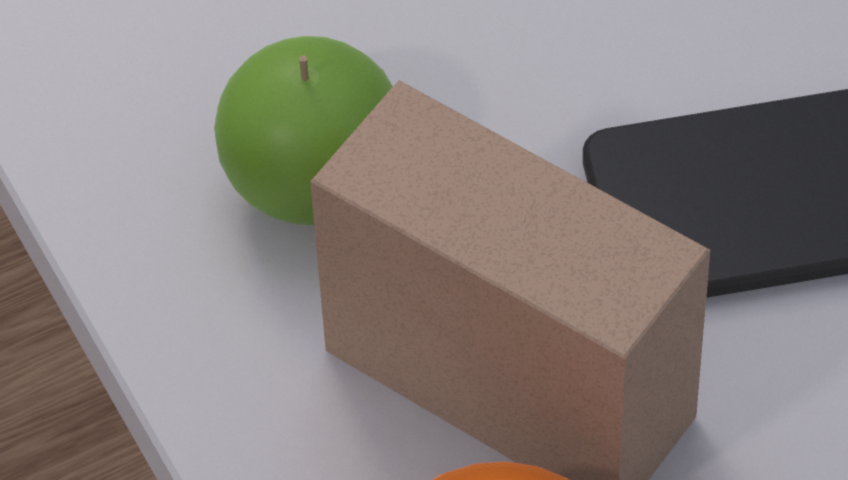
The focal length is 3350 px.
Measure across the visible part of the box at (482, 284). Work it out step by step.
Actual size ≈ 14.4 cm
Edges: (311, 191), (697, 402)
Size in the image = √((697 − 311)² + (402 − 191)²) = 440 px
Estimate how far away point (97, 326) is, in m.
1.09
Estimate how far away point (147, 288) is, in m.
1.10
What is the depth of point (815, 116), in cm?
112.4
